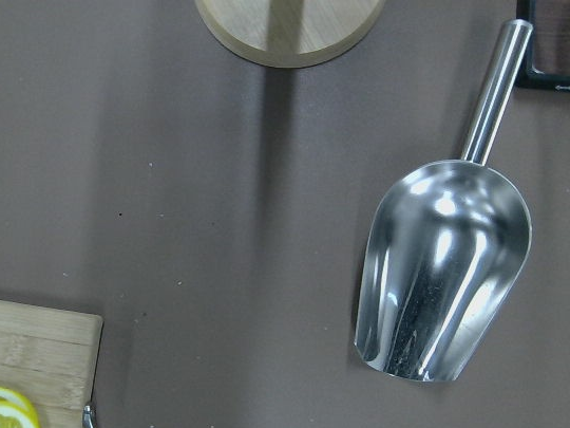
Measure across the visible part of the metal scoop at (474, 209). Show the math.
Actual span ≈ 8.3 cm
Edge pixels: (412, 173), (530, 241)
Apparent span = √((530 − 412)² + (241 − 173)²) = 136 px
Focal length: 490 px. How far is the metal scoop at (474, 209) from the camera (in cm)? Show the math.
Distance = focal length × actual span ÷ apparent span = 490 × 8.3 ÷ 136 = 29.9 cm
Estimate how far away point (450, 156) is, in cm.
35.5
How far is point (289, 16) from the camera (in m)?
0.361
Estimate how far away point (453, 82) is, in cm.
36.0
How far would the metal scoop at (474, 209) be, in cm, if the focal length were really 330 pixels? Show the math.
Distance = focal length × actual span ÷ apparent span = 330 × 8.3 ÷ 136 = 20.1 cm
